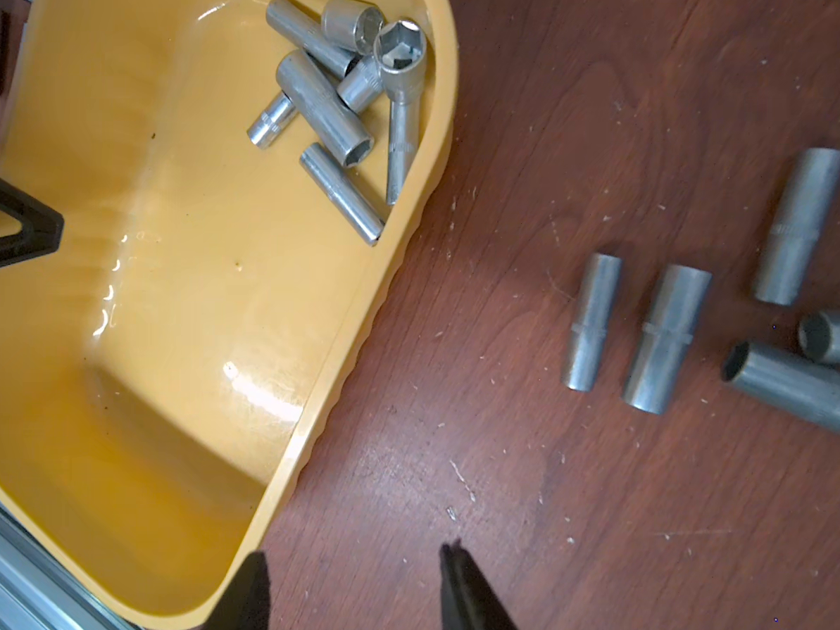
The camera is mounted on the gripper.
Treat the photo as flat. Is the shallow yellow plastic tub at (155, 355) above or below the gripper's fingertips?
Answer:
Above.
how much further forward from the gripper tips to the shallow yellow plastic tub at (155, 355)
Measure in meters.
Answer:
0.146 m.
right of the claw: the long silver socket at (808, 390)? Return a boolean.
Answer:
True
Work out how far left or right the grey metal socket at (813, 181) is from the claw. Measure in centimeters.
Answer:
13.5 cm right.
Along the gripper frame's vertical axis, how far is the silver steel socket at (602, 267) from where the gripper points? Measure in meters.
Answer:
0.028 m up.
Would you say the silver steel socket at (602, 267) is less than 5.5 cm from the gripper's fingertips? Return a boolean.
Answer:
False
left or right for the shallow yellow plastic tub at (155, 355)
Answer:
Left.
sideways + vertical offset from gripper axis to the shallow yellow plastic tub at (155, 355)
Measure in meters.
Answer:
0.109 m left, 0.039 m down.
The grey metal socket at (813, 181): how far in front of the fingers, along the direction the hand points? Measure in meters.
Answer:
0.083 m.
